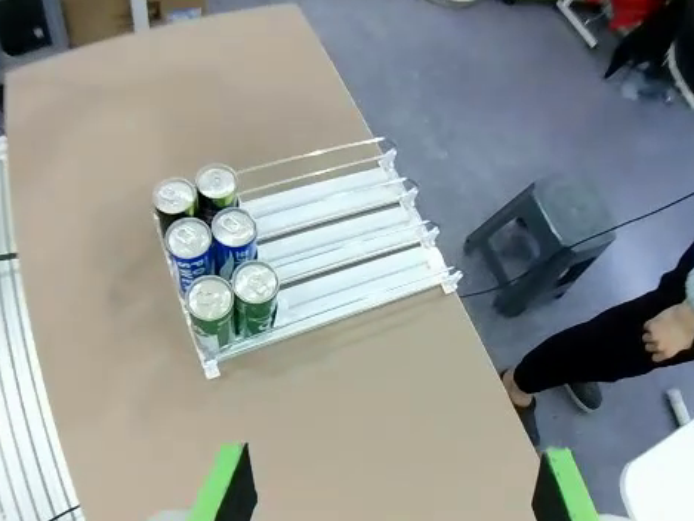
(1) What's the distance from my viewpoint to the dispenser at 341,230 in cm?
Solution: 79 centimeters
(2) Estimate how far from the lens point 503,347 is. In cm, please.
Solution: 174 centimeters
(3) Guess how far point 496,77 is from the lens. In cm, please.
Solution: 230 centimeters
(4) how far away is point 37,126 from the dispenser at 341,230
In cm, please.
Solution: 55 centimeters
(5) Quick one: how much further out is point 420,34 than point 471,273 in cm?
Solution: 48 centimeters
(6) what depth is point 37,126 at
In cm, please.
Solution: 79 centimeters
